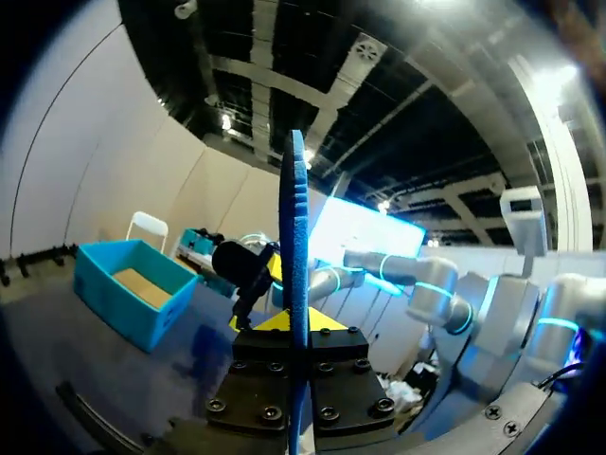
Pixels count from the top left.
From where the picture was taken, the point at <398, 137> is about 3690 mm away.
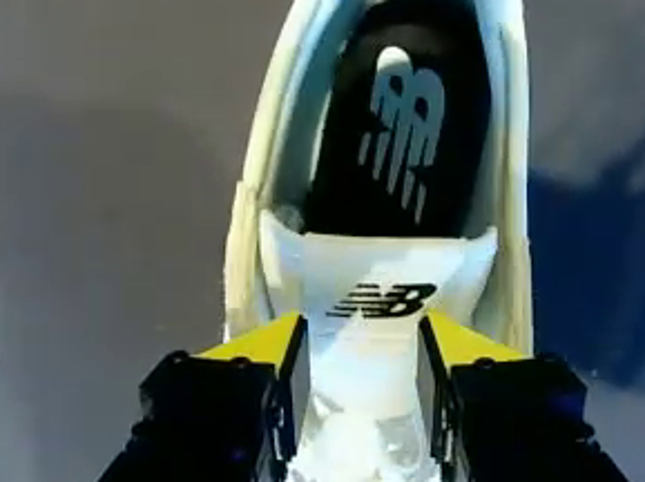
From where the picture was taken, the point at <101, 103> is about 211 mm away.
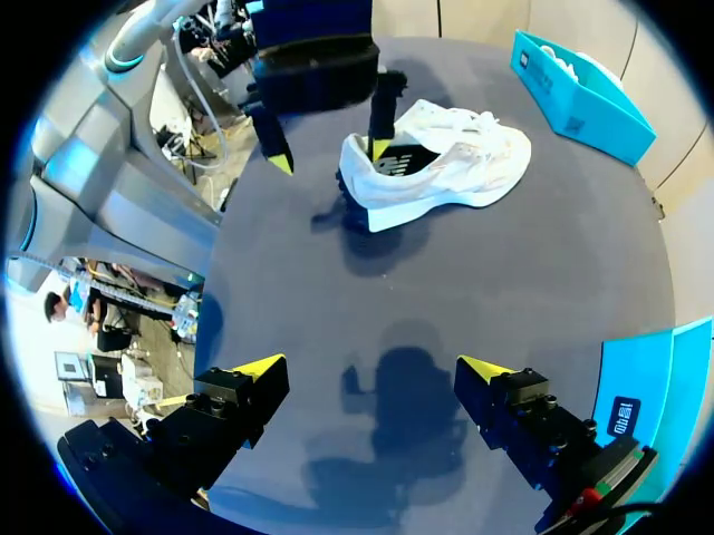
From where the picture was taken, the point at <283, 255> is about 321 mm away.
